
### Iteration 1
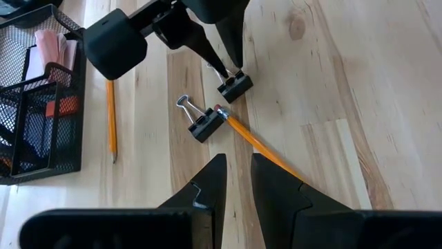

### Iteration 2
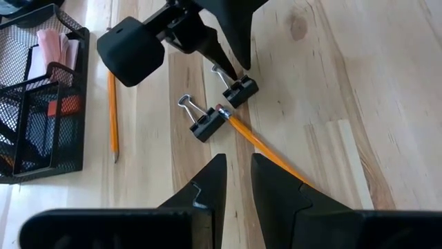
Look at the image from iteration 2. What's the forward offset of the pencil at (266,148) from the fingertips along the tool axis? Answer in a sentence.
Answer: Depth-wise, along the approach, the pencil at (266,148) lies in front of the fingers by 3.8 inches.
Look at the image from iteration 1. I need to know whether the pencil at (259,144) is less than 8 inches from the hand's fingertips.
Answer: Yes.
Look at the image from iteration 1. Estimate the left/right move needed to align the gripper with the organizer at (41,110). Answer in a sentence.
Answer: In the left-right direction, the organizer at (41,110) is displaced from the claw by 9.9 inches left.
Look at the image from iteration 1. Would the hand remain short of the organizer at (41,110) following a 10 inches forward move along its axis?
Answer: No.
